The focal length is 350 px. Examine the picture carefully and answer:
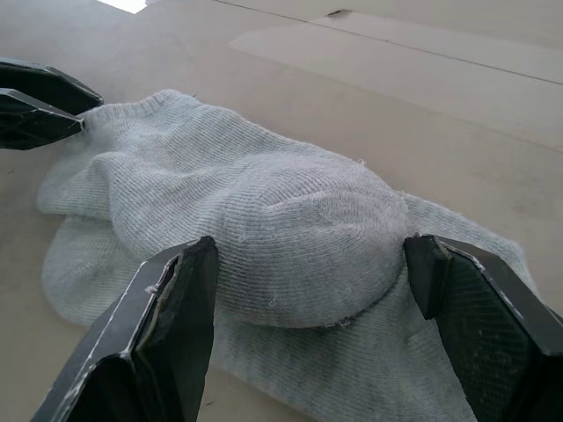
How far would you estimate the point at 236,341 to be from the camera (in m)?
0.107

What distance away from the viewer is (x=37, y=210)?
18.1cm

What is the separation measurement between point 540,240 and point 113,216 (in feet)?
0.509

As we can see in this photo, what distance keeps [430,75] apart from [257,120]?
0.090m

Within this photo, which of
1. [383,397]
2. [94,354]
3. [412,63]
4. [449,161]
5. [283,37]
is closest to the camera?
[94,354]

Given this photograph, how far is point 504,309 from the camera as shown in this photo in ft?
0.203

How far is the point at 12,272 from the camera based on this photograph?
15.8 centimetres

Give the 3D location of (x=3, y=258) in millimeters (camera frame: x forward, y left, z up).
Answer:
(165, 136, -24)

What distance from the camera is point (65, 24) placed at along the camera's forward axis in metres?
0.314

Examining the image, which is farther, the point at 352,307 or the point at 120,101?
the point at 120,101

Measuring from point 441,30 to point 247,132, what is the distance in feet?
0.412

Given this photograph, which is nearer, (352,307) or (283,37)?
(352,307)

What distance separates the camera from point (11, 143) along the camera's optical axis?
0.551 ft

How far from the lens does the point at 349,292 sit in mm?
97

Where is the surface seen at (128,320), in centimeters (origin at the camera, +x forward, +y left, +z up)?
(6.1, 2.7, -2.0)

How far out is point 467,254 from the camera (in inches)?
3.05

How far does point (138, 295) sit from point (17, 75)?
7.18 inches

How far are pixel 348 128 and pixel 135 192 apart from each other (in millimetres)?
98

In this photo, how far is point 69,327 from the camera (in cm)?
13.3

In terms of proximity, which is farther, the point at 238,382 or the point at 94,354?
the point at 238,382

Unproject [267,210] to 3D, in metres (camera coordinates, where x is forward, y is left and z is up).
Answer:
(0.093, 0.004, 0.000)

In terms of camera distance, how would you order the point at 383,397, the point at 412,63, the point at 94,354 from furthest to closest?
the point at 412,63 > the point at 383,397 > the point at 94,354
